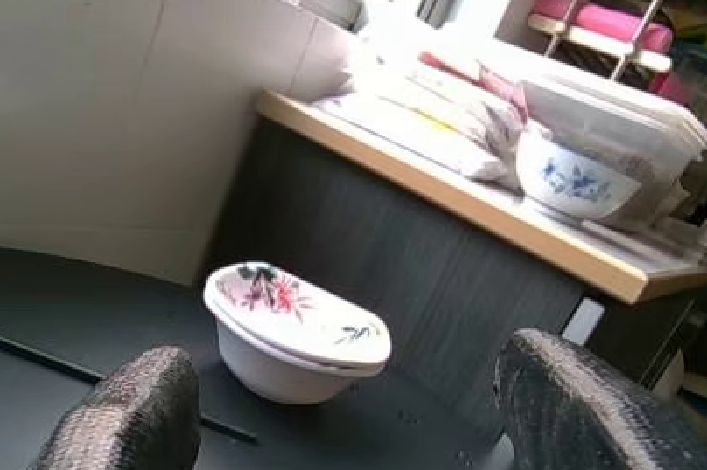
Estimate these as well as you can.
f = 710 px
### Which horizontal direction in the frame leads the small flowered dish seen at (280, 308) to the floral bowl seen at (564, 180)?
right

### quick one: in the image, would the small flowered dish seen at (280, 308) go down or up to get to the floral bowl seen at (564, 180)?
up

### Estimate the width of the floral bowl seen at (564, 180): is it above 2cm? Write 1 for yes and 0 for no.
1

